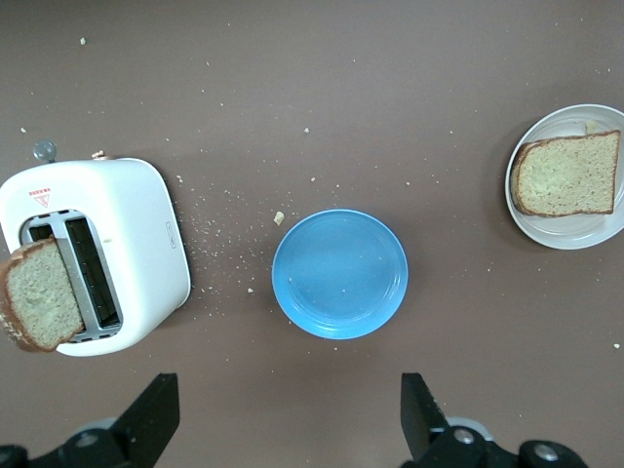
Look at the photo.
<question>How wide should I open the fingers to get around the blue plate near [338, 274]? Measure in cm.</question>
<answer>20 cm</answer>
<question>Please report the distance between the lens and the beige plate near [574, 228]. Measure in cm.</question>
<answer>54 cm</answer>
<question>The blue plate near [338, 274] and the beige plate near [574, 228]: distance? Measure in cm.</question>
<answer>35 cm</answer>
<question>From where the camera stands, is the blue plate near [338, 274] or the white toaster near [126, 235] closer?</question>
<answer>the white toaster</answer>
